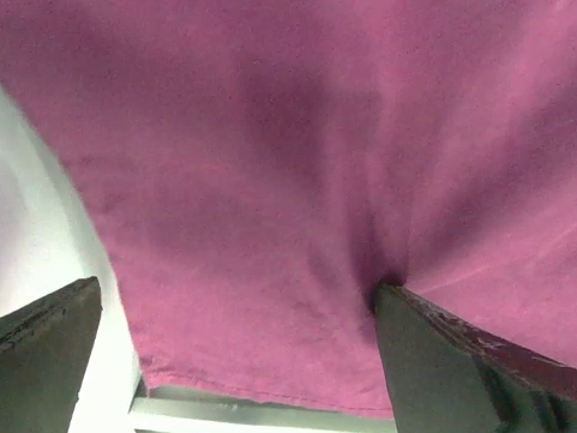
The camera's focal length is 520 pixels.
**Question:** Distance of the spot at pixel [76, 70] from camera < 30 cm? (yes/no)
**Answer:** Yes.

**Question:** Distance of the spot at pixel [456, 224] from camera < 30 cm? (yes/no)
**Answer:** Yes.

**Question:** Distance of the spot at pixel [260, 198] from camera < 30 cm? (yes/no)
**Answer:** Yes.

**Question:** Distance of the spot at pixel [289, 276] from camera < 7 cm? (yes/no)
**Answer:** No.

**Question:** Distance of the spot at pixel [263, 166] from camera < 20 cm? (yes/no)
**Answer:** Yes.

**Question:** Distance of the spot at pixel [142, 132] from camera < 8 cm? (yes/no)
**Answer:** No.

